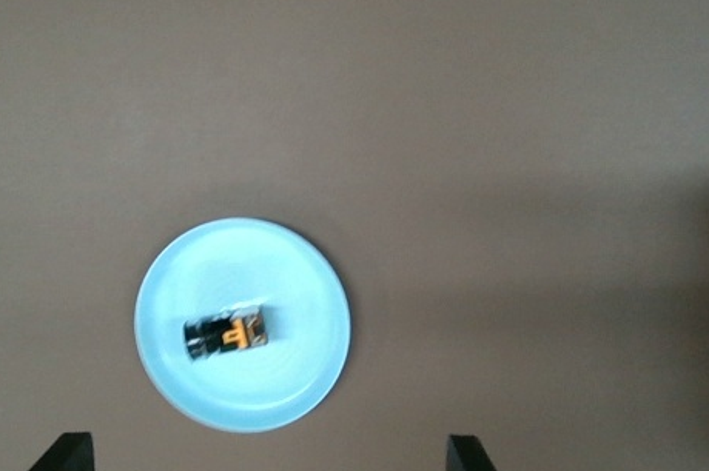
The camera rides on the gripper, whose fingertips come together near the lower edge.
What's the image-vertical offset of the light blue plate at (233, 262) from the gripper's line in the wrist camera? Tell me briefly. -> You need 1.4 cm up.
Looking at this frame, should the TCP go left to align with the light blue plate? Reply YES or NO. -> YES.
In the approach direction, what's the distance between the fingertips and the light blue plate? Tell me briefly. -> 35.1 cm in the pointing direction.
